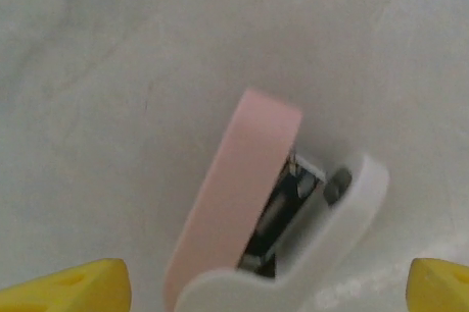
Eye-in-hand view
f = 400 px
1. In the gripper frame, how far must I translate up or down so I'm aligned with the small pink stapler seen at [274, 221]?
Up 0.8 cm
